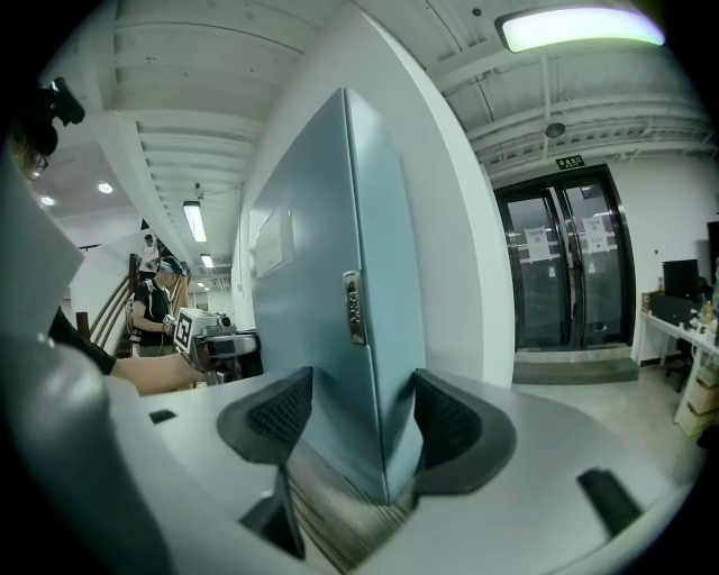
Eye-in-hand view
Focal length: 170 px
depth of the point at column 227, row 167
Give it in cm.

Somewhere near 136.2 cm.

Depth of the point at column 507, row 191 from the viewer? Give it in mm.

About 1794 mm.

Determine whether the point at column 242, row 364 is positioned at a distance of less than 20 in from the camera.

yes

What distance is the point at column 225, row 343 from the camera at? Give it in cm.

The depth is 20.4 cm.

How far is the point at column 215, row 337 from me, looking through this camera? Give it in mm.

That's 207 mm.

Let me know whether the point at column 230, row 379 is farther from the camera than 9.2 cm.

yes

